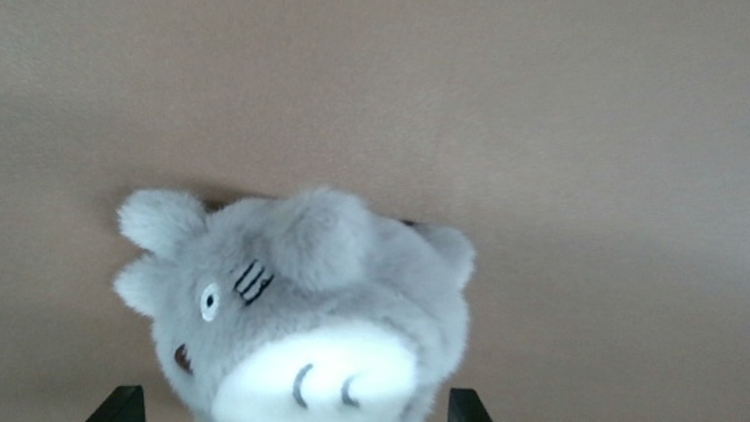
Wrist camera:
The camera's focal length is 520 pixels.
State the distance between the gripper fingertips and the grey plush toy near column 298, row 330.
It measures 6 cm.
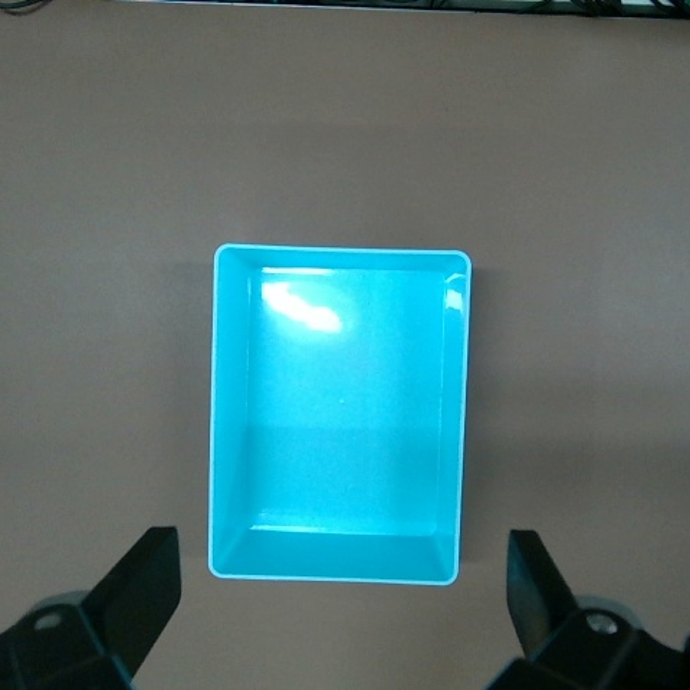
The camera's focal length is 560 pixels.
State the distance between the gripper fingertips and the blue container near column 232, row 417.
It measures 44 cm.
